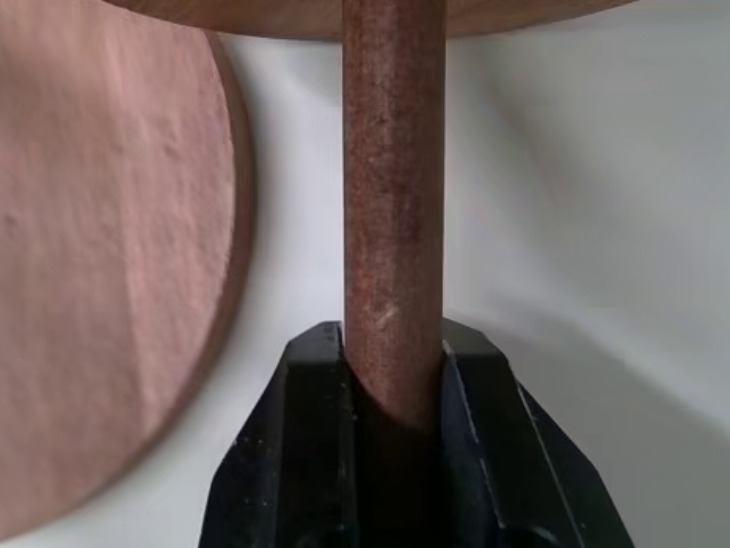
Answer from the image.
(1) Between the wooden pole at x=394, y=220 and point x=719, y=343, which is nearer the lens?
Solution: wooden pole at x=394, y=220
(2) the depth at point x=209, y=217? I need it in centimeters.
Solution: 12.2
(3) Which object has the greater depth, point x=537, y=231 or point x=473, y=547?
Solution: point x=537, y=231
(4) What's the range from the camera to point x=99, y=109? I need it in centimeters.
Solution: 12.7
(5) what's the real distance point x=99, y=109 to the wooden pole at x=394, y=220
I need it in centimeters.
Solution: 8.4
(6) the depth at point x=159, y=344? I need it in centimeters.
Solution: 12.4
